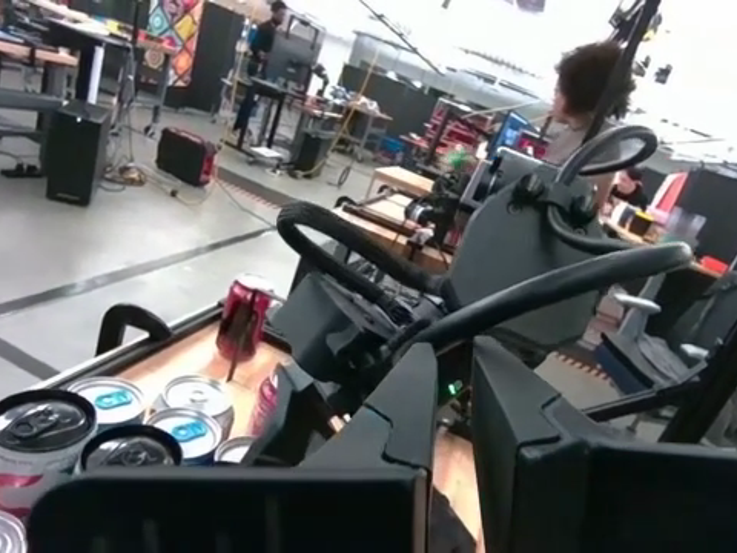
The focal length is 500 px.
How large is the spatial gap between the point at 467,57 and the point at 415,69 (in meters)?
0.53

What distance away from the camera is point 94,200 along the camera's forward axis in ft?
11.46

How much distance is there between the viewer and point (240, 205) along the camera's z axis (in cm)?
444.8

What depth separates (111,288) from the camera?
2505 millimetres

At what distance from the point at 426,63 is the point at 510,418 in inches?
212.74

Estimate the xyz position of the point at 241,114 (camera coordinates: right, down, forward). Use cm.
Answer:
(-135.1, -173.5, 540.1)

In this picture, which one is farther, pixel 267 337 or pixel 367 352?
pixel 267 337

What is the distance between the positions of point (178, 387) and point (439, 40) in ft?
16.95

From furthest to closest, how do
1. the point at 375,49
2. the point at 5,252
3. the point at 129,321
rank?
the point at 375,49
the point at 5,252
the point at 129,321

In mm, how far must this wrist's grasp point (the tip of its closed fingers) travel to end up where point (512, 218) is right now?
116

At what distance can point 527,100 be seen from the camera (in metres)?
4.83

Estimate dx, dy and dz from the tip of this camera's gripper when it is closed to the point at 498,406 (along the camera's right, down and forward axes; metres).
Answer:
(0.006, 0.001, -0.031)

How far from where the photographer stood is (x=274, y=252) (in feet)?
12.06

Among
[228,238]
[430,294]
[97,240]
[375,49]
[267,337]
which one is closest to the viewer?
[430,294]

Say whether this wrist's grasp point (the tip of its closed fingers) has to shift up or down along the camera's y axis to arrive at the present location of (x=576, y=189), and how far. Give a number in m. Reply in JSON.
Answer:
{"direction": "up", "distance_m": 0.057}

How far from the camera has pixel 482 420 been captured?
0.297ft

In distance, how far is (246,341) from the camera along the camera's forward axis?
760 mm

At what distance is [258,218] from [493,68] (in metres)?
2.72

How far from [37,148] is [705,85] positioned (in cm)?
544.2

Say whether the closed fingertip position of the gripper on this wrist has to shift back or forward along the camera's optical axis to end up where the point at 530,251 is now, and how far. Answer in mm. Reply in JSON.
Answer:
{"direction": "forward", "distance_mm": 95}

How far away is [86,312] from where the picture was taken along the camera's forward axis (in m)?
2.24

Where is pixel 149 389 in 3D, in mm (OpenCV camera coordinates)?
(-279, 144, 644)

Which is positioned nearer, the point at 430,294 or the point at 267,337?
the point at 430,294

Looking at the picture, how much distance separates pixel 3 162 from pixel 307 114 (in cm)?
277.4

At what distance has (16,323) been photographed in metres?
2.02

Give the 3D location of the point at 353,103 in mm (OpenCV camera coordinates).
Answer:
(-146, -1801, 5216)

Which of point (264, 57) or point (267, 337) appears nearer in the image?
point (267, 337)
